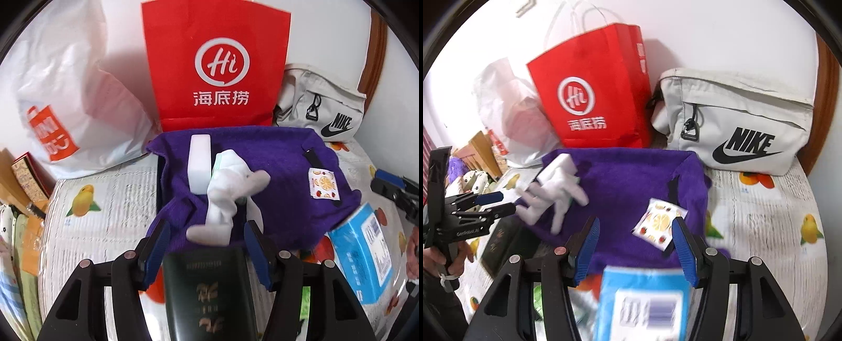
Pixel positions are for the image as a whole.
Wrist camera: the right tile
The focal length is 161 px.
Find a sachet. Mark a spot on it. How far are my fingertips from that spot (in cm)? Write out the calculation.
Where the fingertips would meet: at (637, 222), depth: about 12.9 cm
Sachet: at (658, 223), depth: about 22.3 cm
Ahead = object depth - fingertip depth = 22.3 - 12.9 = 9.4 cm
Right of the fingertips: about 3.2 cm
Down from the fingertips: about 2.8 cm
Straight-line distance = sqrt(ahead^2 + right^2 + down^2) = sqrt(9.4^2 + 3.2^2 + 2.8^2) = 10.3 cm
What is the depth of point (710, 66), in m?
0.27
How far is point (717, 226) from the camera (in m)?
0.21
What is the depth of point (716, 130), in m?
0.23
